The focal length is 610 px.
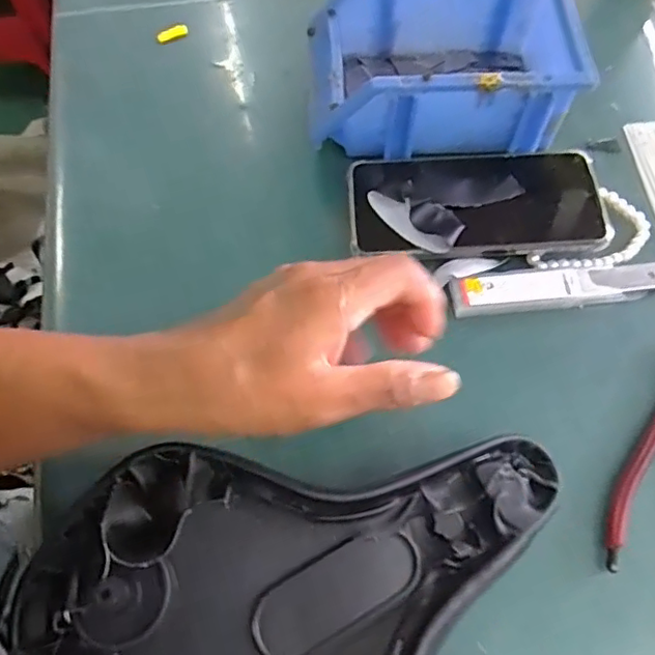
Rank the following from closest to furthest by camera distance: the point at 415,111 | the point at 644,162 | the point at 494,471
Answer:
the point at 494,471
the point at 415,111
the point at 644,162

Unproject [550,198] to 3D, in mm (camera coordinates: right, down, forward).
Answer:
(147, -85, 389)

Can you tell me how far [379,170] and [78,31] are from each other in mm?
279

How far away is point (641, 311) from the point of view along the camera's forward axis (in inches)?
14.98

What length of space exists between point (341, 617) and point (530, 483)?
0.364ft

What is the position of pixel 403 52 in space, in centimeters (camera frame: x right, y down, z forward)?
(6.1, -21.9, 47.1)

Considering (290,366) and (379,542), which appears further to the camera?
(379,542)

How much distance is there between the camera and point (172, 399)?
237 mm

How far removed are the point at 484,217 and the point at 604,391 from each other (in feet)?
0.430

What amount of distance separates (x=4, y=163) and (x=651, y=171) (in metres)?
0.876

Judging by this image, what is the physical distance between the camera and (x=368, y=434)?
1.146 feet

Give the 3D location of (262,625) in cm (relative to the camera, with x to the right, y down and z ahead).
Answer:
(-2.7, 12.6, 26.5)

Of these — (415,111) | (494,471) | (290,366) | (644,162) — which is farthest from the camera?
(644,162)

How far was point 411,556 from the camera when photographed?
0.277 m

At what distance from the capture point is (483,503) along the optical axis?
0.967 ft

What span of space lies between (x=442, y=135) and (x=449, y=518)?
25.0 centimetres

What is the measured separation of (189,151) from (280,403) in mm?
312

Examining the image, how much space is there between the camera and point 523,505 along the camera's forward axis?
290 mm

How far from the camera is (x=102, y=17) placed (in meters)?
0.499

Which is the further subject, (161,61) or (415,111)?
(161,61)

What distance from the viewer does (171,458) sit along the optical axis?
273 mm

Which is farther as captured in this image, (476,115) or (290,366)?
(476,115)

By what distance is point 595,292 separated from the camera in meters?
0.375
